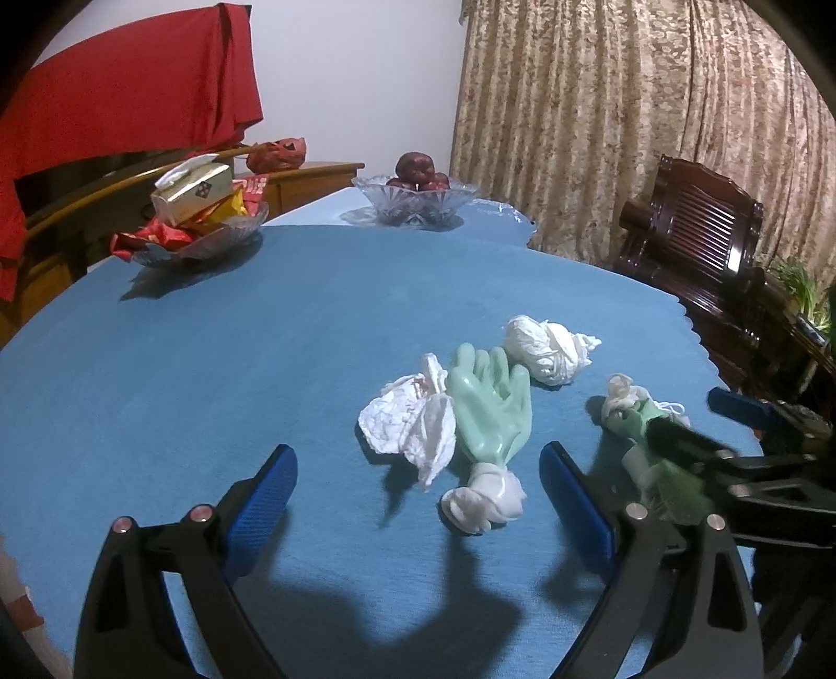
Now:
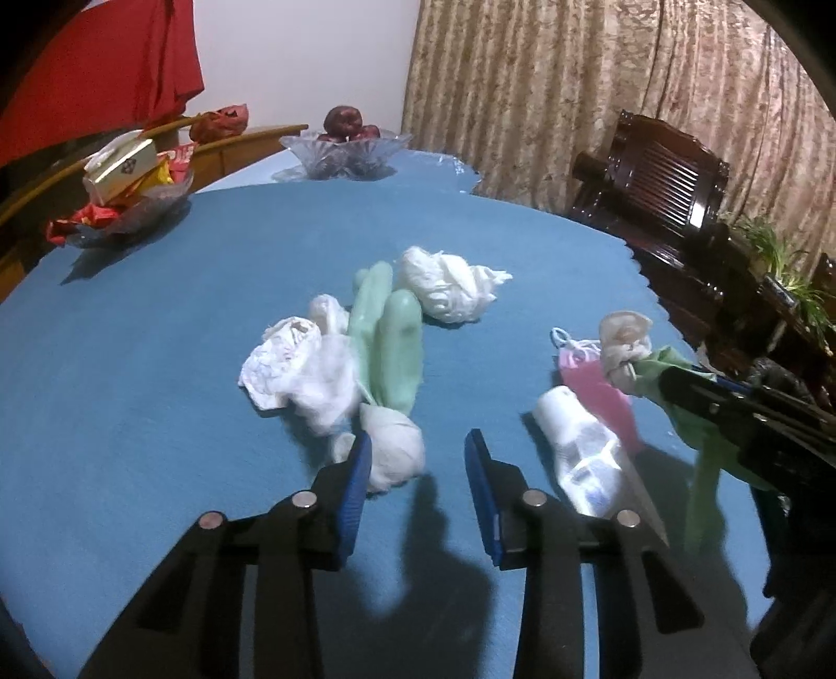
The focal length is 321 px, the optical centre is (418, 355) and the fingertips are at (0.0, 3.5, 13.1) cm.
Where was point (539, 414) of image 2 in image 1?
[628, 464]
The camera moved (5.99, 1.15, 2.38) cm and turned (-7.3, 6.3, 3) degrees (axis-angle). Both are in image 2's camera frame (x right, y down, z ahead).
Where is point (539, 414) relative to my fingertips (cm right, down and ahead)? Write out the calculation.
In image 1: (628, 464)
Lens distortion: too large to triangulate
Depth by eye ~ 17.5 cm
Right of the camera ~ 7.0 cm
Down from the camera ~ 3.4 cm
From the fingertips = (right, down, depth) - fingertips = (7.0, 3.4, 17.5) - (0.0, 3.5, 13.1) = (7.0, -0.1, 4.4) cm
Between the fingers? no
